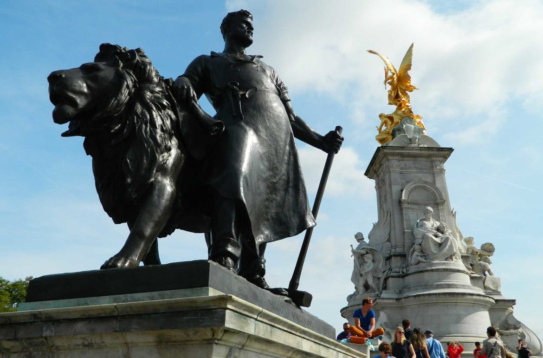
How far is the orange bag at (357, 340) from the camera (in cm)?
871.1
